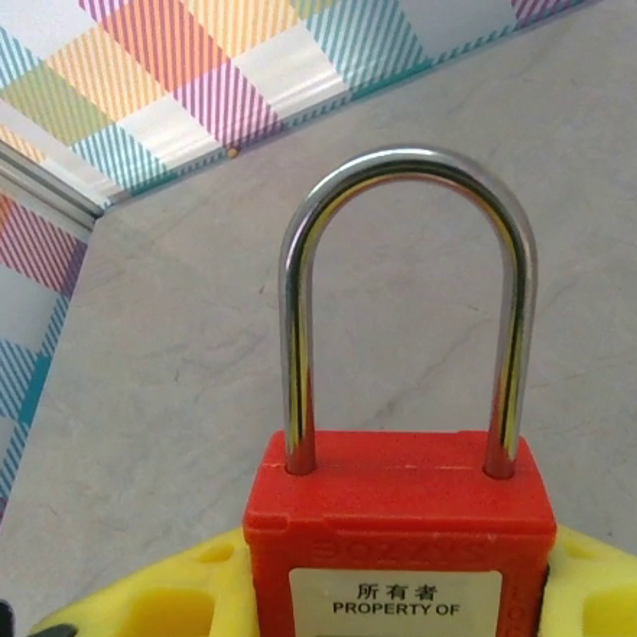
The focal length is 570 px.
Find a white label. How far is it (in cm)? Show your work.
Pixel: (395, 631)
Edge pixels: (296, 631), (494, 631)
Size in pixels = 494 - 296 = 198 px
Real size ≈ 2.7 cm
Distance = focal length · real size / size in pixels = 570 · 2.7 / 198 = 7.8 cm
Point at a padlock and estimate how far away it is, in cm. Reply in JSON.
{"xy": [400, 545], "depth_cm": 7.1}
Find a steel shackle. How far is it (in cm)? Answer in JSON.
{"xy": [442, 166], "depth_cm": 6.7}
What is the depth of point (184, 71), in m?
0.57
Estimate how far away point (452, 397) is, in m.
0.38
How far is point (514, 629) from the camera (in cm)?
7.7
